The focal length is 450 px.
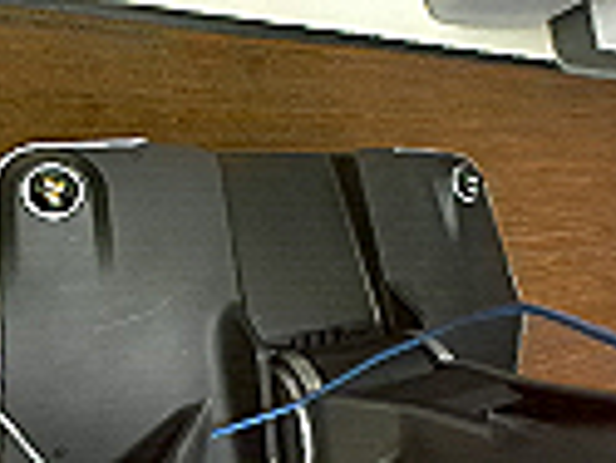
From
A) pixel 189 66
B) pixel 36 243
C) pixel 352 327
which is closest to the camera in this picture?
pixel 36 243

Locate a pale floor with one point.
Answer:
(357, 17)

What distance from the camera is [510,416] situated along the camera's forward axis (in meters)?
0.264

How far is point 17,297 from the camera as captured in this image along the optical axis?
380 millimetres

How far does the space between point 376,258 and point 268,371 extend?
0.222m

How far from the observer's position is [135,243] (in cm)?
43.7

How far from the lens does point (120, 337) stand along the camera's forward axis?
16.17 inches

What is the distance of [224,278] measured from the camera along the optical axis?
46.5 cm

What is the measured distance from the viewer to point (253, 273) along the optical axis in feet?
1.689

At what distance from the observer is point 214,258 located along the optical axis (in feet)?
1.534

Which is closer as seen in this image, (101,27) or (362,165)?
(362,165)

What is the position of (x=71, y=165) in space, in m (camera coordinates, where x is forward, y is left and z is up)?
(0.421, 0.231, 0.065)

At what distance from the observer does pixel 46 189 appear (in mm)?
404

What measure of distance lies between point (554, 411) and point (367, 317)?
28.1cm

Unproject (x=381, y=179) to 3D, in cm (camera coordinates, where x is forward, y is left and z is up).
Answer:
(60.6, -9.8, 6.9)

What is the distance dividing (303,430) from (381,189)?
0.334 metres

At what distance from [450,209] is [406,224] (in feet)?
0.289

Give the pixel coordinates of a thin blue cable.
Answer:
[524,307]

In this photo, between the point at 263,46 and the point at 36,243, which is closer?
the point at 36,243
